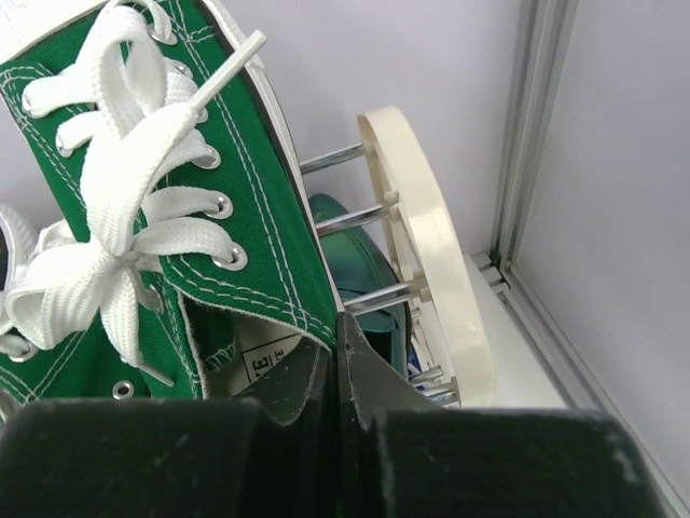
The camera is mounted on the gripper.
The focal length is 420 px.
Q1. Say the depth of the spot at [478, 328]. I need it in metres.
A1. 0.168 metres.

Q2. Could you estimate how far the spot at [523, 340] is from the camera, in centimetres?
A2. 54.7 centimetres.

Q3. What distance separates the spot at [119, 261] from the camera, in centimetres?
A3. 10.5 centimetres.

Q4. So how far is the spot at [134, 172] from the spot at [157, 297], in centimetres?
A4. 3.8 centimetres.

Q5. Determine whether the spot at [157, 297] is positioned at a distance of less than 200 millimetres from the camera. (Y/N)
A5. Y.

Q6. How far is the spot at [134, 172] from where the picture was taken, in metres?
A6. 0.098 metres.

